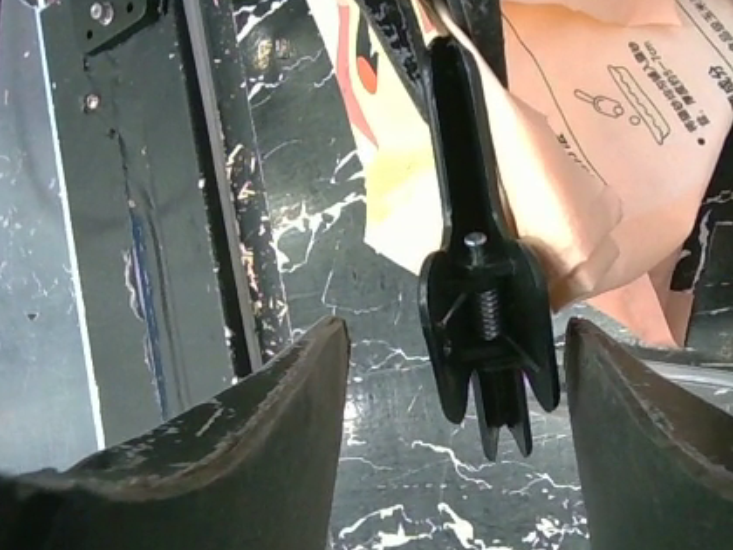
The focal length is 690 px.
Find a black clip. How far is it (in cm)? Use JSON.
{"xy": [482, 290], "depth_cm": 13.3}
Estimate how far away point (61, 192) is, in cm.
44.4
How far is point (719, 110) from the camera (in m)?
0.176
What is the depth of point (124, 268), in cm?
41.2
